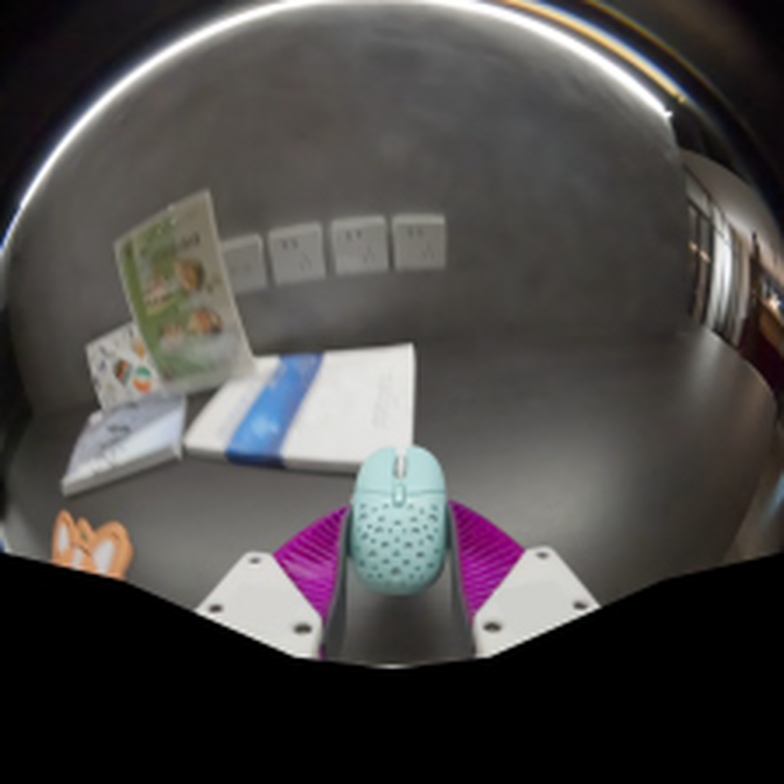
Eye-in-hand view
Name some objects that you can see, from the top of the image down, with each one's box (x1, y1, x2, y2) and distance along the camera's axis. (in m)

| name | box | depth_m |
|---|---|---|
| green picture book | [116, 192, 252, 392] | 0.367 |
| white wall socket | [392, 214, 448, 270] | 0.466 |
| white wall socket | [329, 217, 388, 273] | 0.459 |
| white wall socket | [270, 224, 326, 287] | 0.451 |
| white wall socket | [220, 234, 266, 294] | 0.429 |

